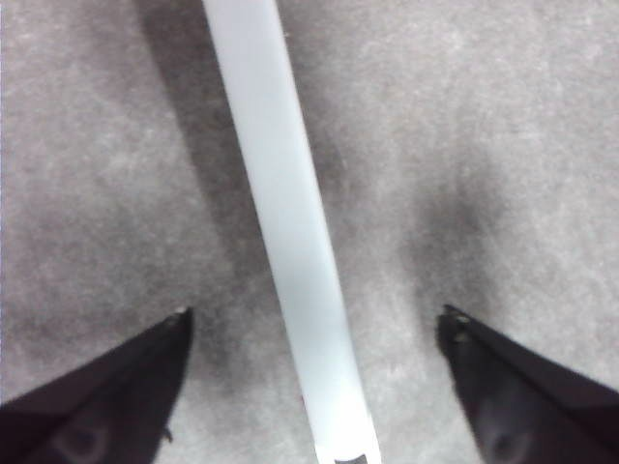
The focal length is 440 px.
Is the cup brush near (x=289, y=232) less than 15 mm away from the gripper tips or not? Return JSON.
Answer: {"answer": false}
